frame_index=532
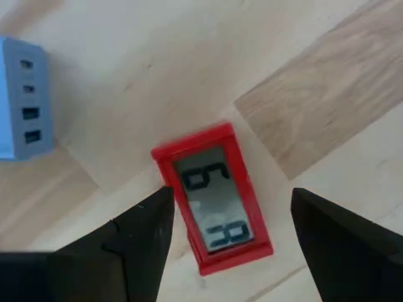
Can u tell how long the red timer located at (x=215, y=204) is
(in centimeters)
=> 6.1
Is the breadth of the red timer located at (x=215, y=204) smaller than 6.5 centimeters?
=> Yes
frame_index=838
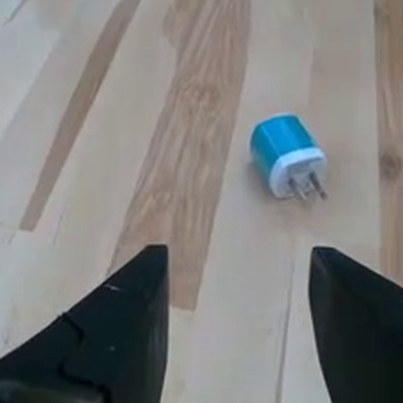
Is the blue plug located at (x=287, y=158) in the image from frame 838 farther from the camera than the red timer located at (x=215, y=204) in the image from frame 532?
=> Yes
